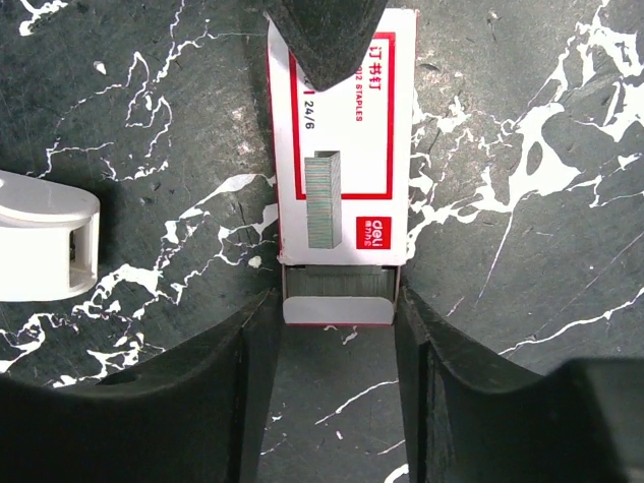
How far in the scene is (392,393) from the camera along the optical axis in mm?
166

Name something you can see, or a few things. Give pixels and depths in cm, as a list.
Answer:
- desk (588,149): 12.8 cm
- staple box (339,149): 12.2 cm

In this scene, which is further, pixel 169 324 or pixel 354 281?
pixel 169 324

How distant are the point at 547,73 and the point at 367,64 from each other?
0.054 meters

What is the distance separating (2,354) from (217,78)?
0.131 m

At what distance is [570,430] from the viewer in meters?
0.037

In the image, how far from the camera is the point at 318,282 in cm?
14.1

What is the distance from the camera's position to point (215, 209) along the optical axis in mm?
145

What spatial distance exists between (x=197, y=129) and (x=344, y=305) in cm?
7.0

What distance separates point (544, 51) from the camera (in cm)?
12.0

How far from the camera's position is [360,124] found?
118mm

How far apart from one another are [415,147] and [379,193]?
0.020 m

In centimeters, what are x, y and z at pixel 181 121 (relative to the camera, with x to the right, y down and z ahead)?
(-4.2, -3.6, 13.5)

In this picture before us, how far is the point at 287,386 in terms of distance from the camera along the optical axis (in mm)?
168

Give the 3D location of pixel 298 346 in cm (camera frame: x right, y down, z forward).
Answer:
(-0.8, 3.8, 16.1)

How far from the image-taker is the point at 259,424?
125 millimetres

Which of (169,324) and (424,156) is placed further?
(169,324)
